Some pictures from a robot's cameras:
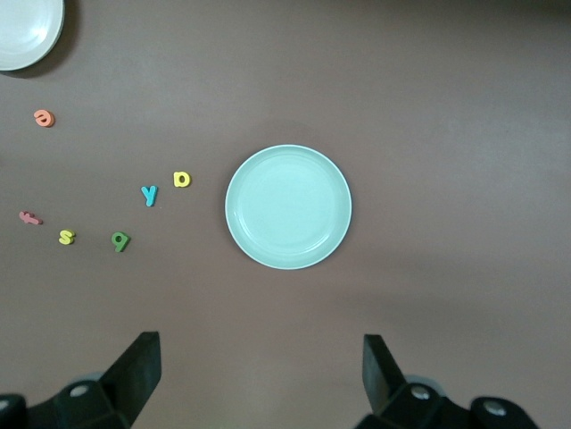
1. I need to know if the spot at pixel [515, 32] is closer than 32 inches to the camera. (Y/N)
Y
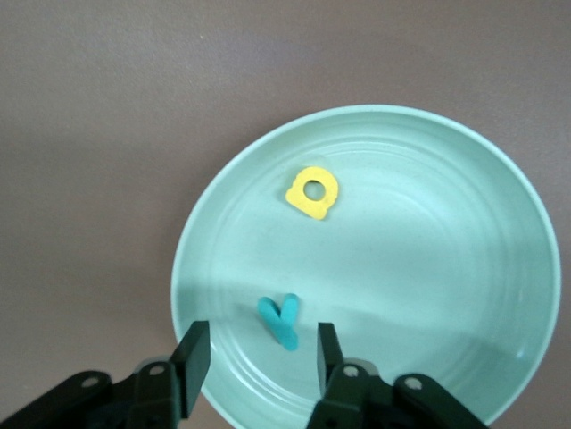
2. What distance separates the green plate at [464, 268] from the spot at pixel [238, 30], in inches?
~7.0 inches
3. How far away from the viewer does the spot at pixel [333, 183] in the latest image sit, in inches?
~7.1 inches
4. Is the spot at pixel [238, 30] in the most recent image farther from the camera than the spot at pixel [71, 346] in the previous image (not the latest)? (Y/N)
N
